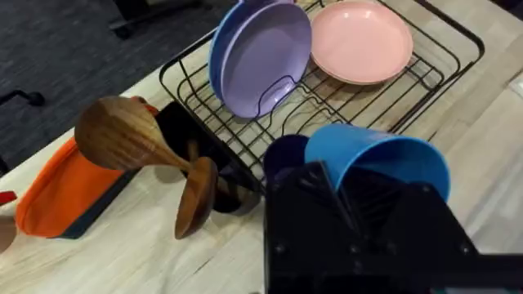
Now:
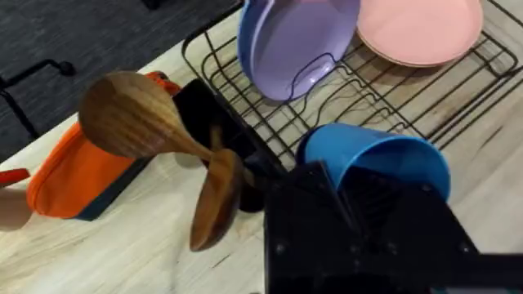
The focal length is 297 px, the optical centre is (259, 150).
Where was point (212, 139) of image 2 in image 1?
[189, 153]
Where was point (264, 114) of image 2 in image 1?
[235, 131]
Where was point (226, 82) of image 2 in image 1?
[200, 103]
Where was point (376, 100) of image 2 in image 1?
[331, 113]
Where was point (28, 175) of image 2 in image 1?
[14, 197]
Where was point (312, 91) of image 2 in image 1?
[276, 109]
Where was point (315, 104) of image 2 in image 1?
[280, 120]
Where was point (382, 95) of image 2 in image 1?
[336, 109]
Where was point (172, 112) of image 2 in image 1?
[154, 129]
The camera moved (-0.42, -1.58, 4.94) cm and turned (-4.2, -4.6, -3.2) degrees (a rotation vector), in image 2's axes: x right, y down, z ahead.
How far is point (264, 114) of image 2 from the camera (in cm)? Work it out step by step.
In image 1: (235, 131)
Lens distortion: small
Without the rotation = (235, 131) rotated by (4.2, 4.6, 3.2) degrees = (261, 108)
Parallax in y = 108 - 114 = -6 px, too small to triangulate
Depth: about 44.2 cm
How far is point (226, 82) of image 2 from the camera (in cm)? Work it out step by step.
In image 1: (200, 103)
Lens distortion: small
Without the rotation = (200, 103) rotated by (4.2, 4.6, 3.2) degrees = (227, 79)
Parallax in y = 79 - 82 = -3 px, too small to triangulate
Depth: about 46.0 cm
